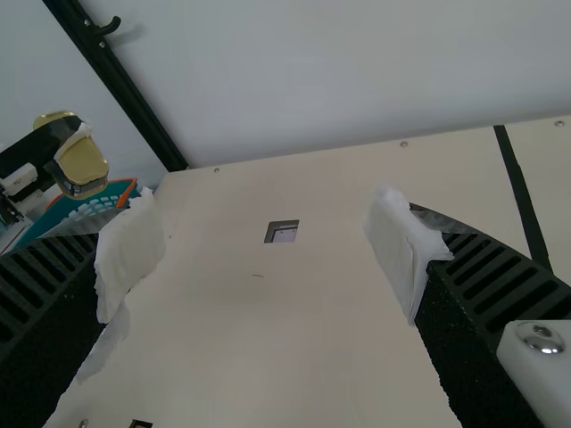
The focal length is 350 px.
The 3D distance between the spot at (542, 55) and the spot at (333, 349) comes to 600 mm.
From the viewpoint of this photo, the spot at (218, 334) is 548 mm away.
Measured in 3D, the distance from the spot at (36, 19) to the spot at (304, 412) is 885 mm.
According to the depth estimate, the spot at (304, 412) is 433 mm from the camera.
